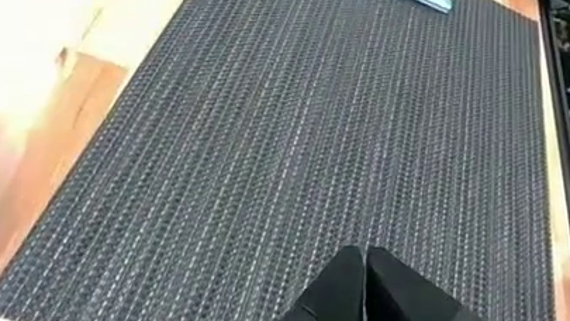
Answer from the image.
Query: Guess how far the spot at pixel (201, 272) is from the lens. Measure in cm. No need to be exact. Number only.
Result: 28
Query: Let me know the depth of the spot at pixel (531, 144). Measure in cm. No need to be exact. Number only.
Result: 42
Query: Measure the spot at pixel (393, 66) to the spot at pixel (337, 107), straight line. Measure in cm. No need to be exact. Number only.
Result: 9
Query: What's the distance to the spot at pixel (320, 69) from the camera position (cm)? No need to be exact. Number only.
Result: 40
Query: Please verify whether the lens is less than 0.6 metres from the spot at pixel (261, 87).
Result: Yep.
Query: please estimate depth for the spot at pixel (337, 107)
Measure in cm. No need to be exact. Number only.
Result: 38
